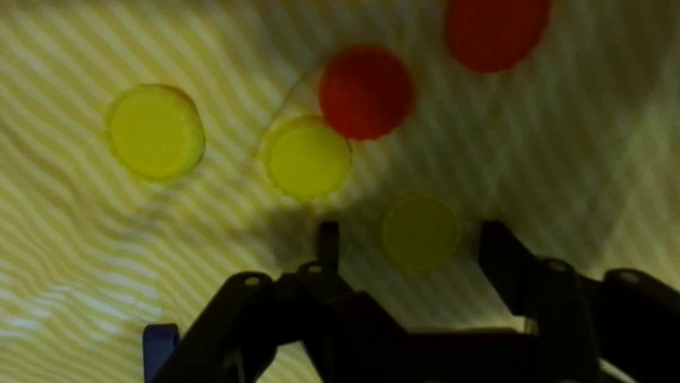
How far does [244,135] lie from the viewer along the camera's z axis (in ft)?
0.449

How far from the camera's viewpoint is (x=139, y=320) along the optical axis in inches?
7.12

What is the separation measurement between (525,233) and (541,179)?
2.3cm

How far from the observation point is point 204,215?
0.152 m

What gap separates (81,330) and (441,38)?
198mm

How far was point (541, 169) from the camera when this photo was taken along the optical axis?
0.473 feet

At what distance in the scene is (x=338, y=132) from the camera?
0.445ft

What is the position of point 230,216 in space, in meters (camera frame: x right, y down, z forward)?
(-0.043, 0.009, 0.152)

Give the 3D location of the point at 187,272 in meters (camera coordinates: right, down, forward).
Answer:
(-0.066, 0.033, 0.166)

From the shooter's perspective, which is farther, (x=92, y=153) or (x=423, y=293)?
(x=423, y=293)

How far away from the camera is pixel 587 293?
0.117 meters

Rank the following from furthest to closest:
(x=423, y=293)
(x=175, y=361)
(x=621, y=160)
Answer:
(x=423, y=293)
(x=621, y=160)
(x=175, y=361)

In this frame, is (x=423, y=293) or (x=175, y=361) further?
(x=423, y=293)

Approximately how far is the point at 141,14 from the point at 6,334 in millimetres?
161

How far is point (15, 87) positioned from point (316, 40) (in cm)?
10.1

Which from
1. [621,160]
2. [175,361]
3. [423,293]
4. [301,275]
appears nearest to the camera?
[175,361]

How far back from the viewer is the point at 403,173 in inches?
5.72

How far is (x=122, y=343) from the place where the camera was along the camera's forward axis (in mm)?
187

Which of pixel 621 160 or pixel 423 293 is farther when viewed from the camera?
pixel 423 293

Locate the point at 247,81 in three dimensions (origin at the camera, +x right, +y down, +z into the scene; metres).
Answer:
(-0.031, -0.037, 0.129)

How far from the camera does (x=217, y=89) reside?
0.130 metres

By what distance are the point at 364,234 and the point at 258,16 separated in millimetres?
87

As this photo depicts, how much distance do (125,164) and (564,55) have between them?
152 millimetres
